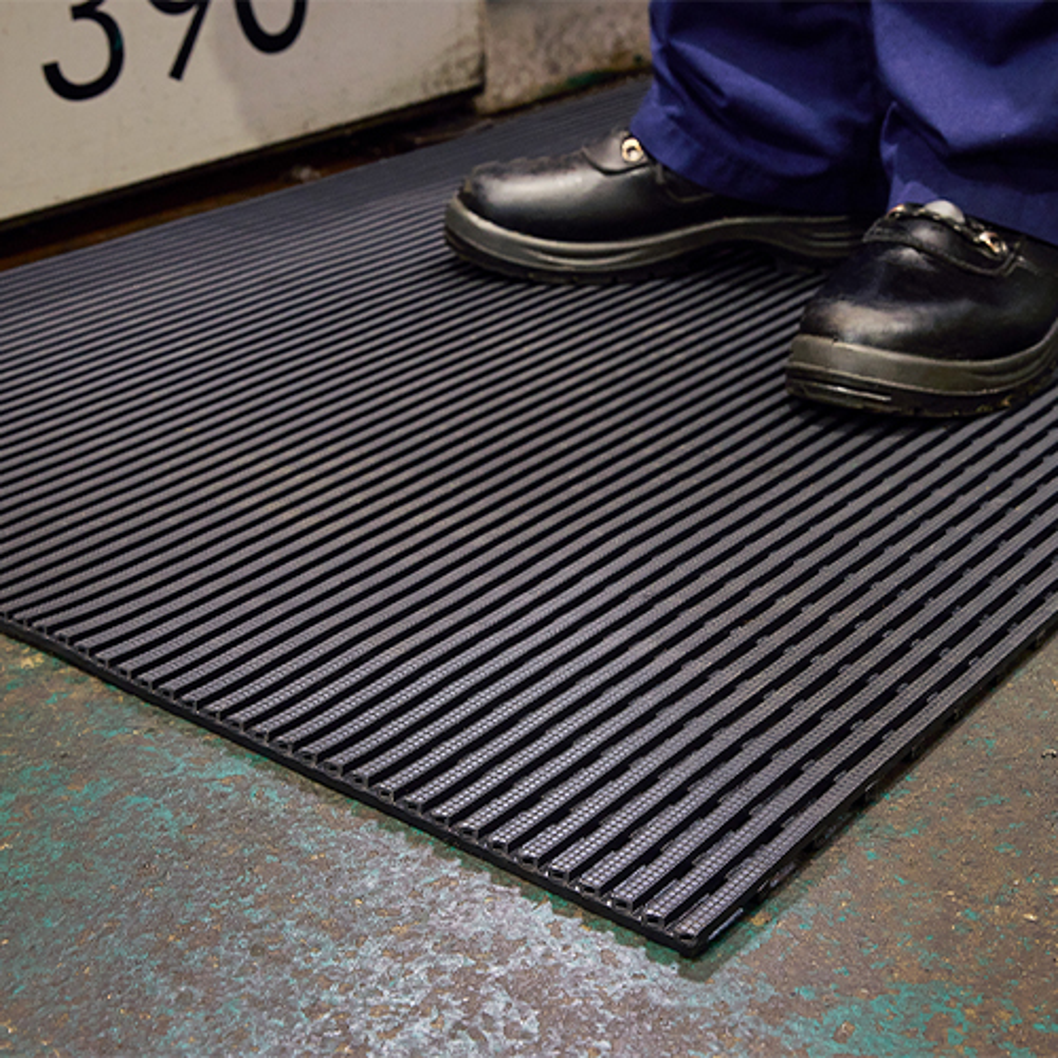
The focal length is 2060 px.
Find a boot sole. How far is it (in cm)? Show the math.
Pixel: (644, 250)
Endpoints: (458, 250), (860, 238)
Span in the image = √((860 - 458)² + (250 - 238)²) = 402 px
True span ≈ 25.4 cm
Depth = focal length × true span / span in the image = 2060 × 25.4 / 402 = 130.2 cm
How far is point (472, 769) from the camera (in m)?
0.897
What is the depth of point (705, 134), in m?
1.279
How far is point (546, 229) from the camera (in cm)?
129.1
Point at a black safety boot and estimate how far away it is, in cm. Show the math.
Pixel: (618, 216)
Endpoints: (449, 212), (864, 229)
Span in the image = √((864 - 449)² + (229 - 212)²) = 415 px
True span ≈ 26.1 cm
Depth = focal length × true span / span in the image = 2060 × 26.1 / 415 = 129.6 cm
